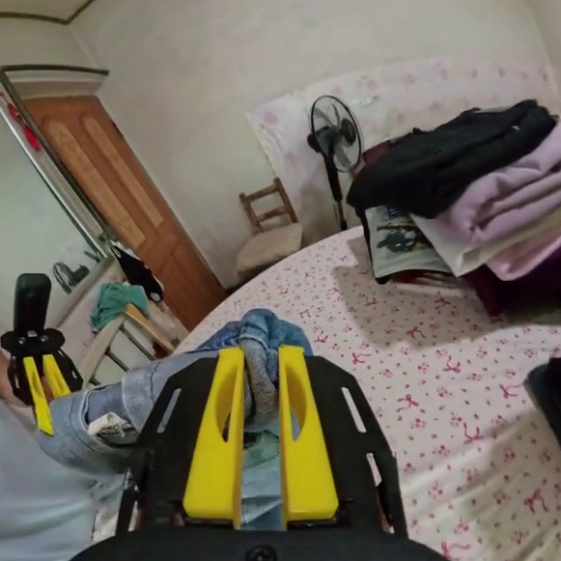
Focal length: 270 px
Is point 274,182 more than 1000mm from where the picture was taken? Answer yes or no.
Yes
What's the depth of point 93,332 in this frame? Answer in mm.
Approximately 973mm
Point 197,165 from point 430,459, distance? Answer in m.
Approximately 2.316m
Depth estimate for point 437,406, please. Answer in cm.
Approximately 34.5cm
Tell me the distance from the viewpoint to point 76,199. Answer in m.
Approximately 1.087m
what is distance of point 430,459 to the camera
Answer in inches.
Approximately 11.2in
